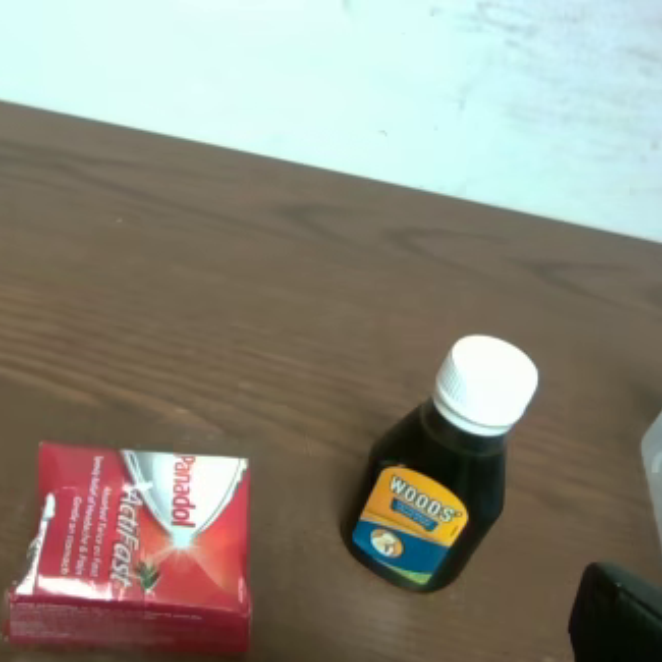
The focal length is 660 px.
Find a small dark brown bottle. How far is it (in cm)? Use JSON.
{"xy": [426, 510], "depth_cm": 24.7}
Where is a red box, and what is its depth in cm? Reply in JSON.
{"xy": [137, 559], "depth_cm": 23.5}
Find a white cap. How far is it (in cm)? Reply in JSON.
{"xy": [485, 390], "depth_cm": 21.5}
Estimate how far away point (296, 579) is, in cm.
27.6
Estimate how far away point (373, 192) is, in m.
0.572
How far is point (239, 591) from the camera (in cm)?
23.4
